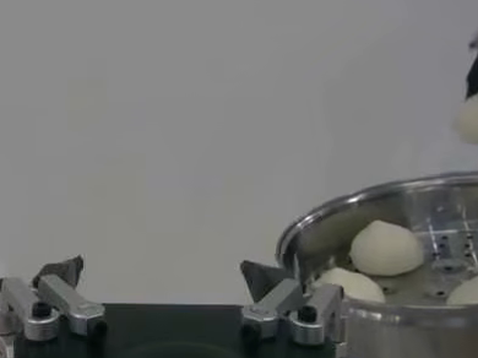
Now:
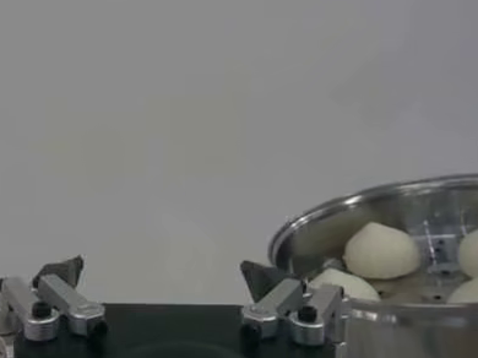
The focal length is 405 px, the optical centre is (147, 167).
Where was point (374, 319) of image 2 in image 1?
[378, 318]
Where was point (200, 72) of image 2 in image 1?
[206, 73]
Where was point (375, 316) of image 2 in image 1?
[379, 316]
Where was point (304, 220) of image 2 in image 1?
[310, 218]
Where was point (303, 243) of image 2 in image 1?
[309, 241]
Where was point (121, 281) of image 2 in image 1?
[134, 277]
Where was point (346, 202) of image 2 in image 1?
[350, 201]
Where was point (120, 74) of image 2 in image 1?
[128, 76]
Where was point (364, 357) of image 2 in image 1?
[368, 354]
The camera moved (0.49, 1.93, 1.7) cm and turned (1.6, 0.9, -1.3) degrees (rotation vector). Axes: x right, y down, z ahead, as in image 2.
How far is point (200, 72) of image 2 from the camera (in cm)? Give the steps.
Match in image 1: (206, 73)
Lens distortion: small
Corrected for the turn = (206, 73) rotated by (-1.6, -0.9, 1.3) degrees = (201, 86)
Shift in y = 86 − 72 = 14 px
Pixels from centre = 86 − 167 = -81 px
Depth = (focal length × move down − pixels from centre × move ahead) / shift = (405 × 1.93 − (-81) × 1.7) / 14 = (781.65 − (-137.7)) / 14 = 919.35 / 14 = 65.7 cm
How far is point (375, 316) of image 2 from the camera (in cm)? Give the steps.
Match in image 1: (379, 316)
Lens distortion: small
Corrected for the turn = (379, 316) rotated by (-1.6, -0.9, 1.3) degrees = (370, 333)
Shift in y = 333 − 316 = 17 px
Pixels from centre = 333 − 167 = 166 px
Depth = (focal length × move down − pixels from centre × move ahead) / shift = (405 × 1.93 − 166 × 1.7) / 17 = (781.65 − 282.2) / 17 = 499.45 / 17 = 29.4 cm
